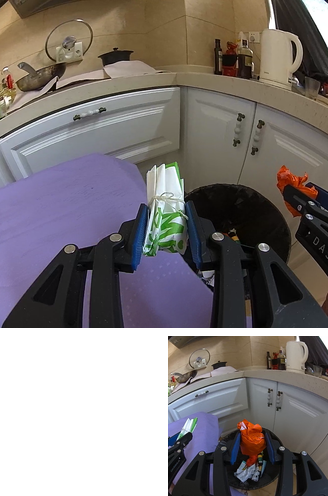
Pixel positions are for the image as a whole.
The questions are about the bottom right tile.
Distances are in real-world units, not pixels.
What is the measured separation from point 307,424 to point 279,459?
12.71 inches

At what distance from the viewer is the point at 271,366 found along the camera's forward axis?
712mm

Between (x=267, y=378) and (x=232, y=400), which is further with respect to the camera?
(x=232, y=400)

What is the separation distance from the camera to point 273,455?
0.223 ft

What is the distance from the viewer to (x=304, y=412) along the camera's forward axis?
0.275m

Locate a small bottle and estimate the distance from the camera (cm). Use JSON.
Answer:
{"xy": [259, 459], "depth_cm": 29.3}

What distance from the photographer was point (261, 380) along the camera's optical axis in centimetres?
48.3

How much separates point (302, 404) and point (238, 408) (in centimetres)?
58.1

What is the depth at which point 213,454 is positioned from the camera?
7.3cm

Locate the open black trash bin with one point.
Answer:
(269,482)

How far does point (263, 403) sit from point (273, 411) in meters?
0.107

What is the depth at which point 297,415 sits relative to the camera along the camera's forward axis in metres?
0.319

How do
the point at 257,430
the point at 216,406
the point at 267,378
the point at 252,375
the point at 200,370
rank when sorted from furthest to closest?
1. the point at 200,370
2. the point at 216,406
3. the point at 252,375
4. the point at 267,378
5. the point at 257,430

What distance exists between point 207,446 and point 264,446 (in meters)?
0.197

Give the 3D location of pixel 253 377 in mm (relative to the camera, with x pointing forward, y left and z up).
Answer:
(557, -40, 307)

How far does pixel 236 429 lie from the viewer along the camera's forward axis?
93.2 centimetres

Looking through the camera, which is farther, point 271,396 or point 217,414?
point 217,414

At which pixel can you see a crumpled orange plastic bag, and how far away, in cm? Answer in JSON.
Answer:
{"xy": [252, 440], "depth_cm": 10.1}

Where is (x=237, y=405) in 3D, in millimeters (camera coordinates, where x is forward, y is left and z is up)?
(722, 105, 101)

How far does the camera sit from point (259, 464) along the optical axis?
27.9 centimetres
